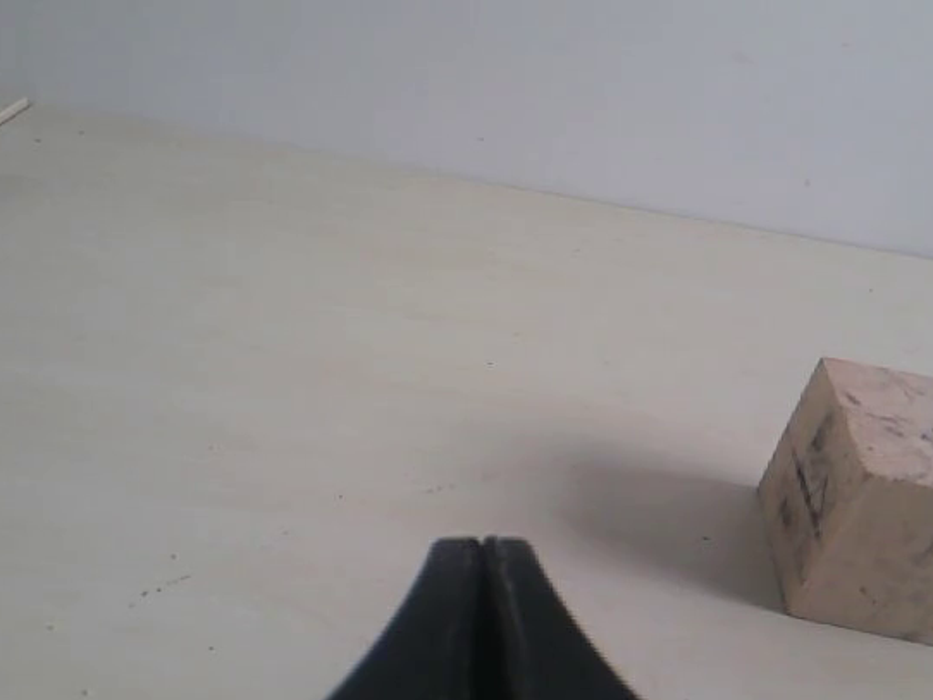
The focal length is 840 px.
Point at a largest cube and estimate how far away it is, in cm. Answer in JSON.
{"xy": [895, 518], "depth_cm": 30.5}
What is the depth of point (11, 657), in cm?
28.8
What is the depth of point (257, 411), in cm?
40.6
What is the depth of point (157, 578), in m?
0.321
